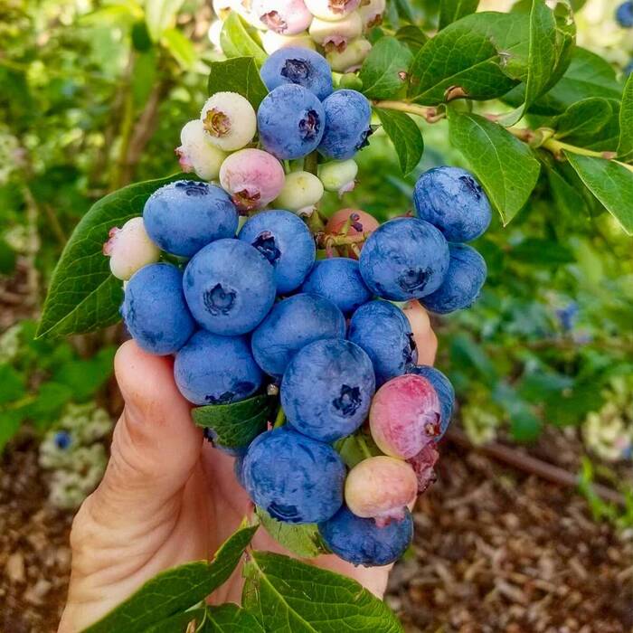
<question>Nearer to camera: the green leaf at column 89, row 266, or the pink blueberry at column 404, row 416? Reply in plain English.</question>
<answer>Between the green leaf at column 89, row 266 and the pink blueberry at column 404, row 416, the one more in the foreground is the pink blueberry.</answer>
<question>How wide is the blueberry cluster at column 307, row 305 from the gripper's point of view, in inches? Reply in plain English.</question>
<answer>From the image, the width of the blueberry cluster at column 307, row 305 is estimated at 3 inches.</answer>
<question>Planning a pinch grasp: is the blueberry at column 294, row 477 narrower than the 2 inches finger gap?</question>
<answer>yes</answer>
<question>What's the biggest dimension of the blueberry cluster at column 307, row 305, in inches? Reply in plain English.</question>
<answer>Taking its longest dimension, the blueberry cluster at column 307, row 305 measures about 4 inches.</answer>
